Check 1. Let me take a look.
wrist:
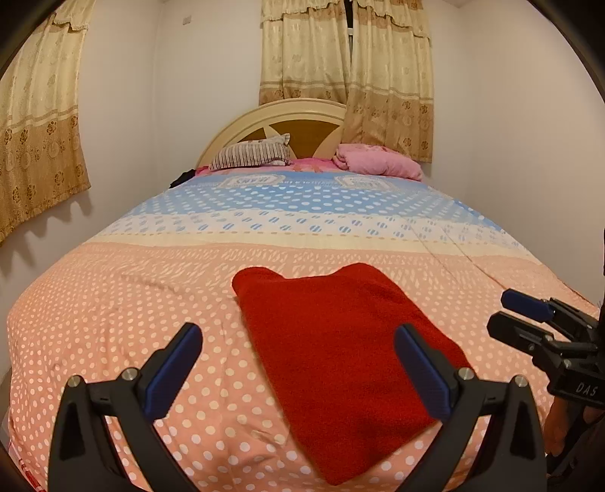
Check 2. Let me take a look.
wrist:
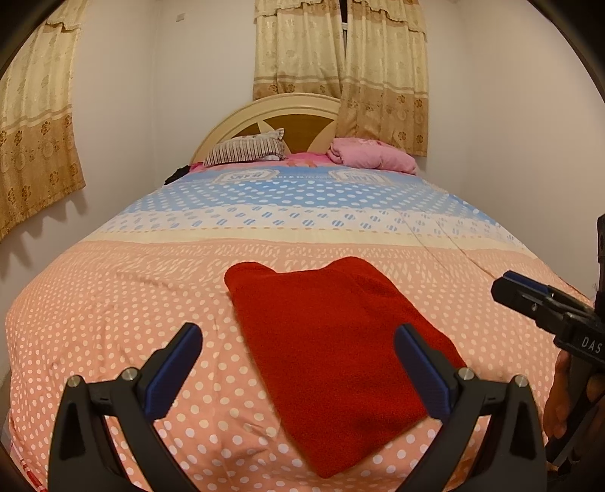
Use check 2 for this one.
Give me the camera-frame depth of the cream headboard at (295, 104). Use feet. approx. 5.1 feet
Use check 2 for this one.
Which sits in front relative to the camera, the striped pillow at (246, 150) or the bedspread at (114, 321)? the bedspread
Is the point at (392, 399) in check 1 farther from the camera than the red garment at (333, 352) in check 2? no
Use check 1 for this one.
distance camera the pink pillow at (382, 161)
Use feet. approx. 4.3 feet
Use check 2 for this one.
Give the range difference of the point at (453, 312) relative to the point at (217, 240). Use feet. approx. -0.7 feet
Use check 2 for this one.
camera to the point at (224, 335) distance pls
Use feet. approx. 0.9 feet
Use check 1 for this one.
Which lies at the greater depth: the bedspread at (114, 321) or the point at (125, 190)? the point at (125, 190)
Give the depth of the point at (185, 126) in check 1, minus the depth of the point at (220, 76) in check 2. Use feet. 0.8 feet
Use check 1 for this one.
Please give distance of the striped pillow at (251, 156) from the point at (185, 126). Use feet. approx. 2.8 feet
